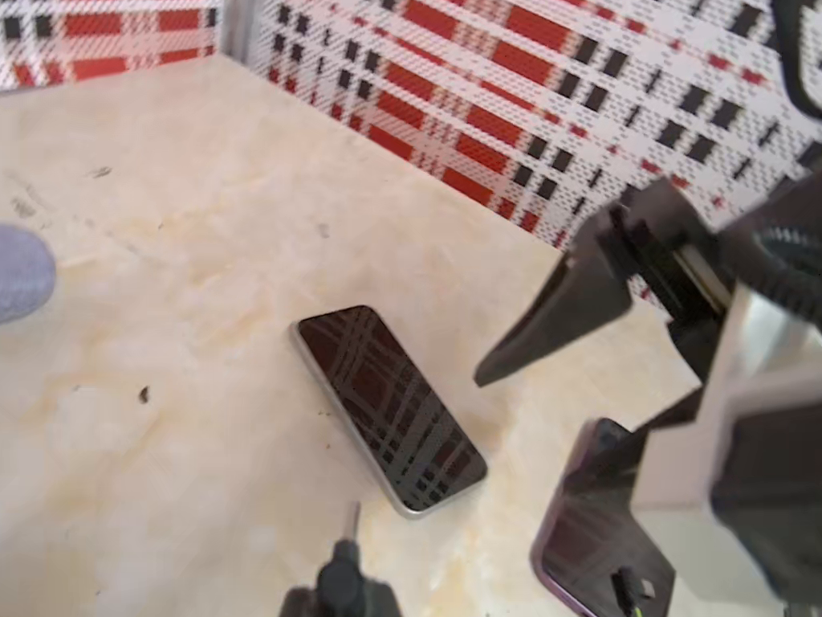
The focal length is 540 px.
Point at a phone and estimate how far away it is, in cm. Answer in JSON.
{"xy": [425, 459], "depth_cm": 33.0}
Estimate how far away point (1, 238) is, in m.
0.324
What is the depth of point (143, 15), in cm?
63.1
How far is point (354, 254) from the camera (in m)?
0.471
